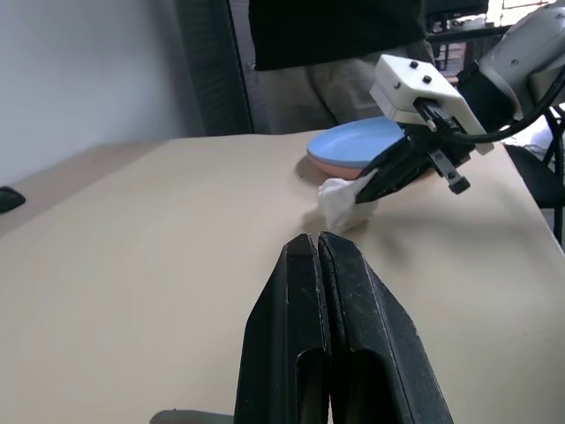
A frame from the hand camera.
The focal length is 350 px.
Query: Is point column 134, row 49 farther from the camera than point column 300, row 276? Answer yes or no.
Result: Yes
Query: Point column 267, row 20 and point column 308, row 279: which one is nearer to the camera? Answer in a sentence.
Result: From the camera's viewpoint, the closer of point column 267, row 20 and point column 308, row 279 is point column 308, row 279.
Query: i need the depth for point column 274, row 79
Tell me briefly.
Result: Measured from the camera, point column 274, row 79 is 83.5cm away.
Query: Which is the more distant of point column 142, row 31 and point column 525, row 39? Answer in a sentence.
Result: Between point column 142, row 31 and point column 525, row 39, the one lying at greater depth is point column 142, row 31.
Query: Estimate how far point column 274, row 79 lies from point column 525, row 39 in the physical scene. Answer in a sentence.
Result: The actual distance between point column 525, row 39 and point column 274, row 79 is close to 65.5cm.
